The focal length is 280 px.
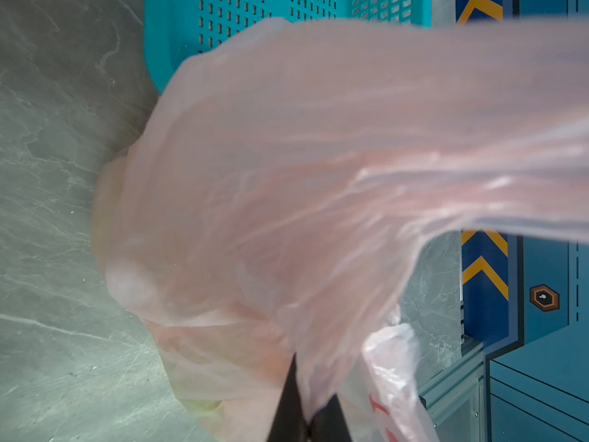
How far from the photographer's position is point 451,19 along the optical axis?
47.5 centimetres

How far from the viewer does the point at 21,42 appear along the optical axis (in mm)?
211

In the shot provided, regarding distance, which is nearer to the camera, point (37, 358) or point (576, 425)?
point (37, 358)

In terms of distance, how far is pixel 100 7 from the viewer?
0.759 ft

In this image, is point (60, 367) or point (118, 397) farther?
point (118, 397)

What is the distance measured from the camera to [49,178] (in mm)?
224

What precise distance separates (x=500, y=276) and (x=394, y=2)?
20.21 inches

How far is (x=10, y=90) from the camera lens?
0.21 meters

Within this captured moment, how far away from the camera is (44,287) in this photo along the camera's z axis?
228 mm

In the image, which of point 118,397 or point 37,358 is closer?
point 37,358

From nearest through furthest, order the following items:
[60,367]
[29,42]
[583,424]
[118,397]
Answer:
[29,42] < [60,367] < [118,397] < [583,424]

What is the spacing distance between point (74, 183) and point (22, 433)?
7.20 inches

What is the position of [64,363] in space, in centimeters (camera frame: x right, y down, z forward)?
(-18.4, 10.7, 23.8)

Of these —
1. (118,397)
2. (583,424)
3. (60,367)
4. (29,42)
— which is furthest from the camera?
(583,424)

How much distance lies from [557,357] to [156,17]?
2.358ft

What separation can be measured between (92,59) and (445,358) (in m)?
0.65

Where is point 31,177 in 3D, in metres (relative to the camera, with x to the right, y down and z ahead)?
(-0.198, -0.032, 0.219)

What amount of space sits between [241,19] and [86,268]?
264 mm

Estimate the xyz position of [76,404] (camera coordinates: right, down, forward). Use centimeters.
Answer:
(-17.8, 14.0, 24.4)

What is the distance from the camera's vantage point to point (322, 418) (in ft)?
0.22

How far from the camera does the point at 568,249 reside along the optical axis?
443 millimetres

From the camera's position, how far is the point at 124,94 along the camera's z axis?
24.4cm

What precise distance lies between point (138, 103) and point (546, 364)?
73.6 centimetres
